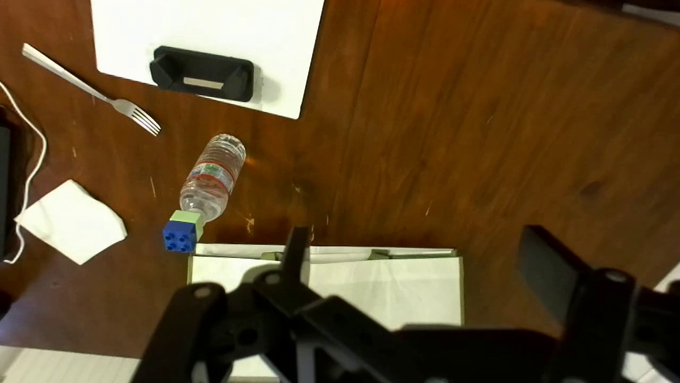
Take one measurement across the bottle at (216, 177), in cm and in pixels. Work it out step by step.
Actual span ≈ 6.0 cm
Edge pixels: (194, 166), (233, 186)
Span in the image = √((233 − 194)² + (186 − 166)²) = 44 px
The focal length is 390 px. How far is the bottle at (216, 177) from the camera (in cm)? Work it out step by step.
Depth = focal length × actual span ÷ span in the image = 390 × 6.0 ÷ 44 = 53.2 cm
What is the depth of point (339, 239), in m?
0.780
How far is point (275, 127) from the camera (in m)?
0.635
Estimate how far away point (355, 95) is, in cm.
60.4
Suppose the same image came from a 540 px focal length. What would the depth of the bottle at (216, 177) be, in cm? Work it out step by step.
Depth = focal length × actual span ÷ span in the image = 540 × 6.0 ÷ 44 = 73.6 cm
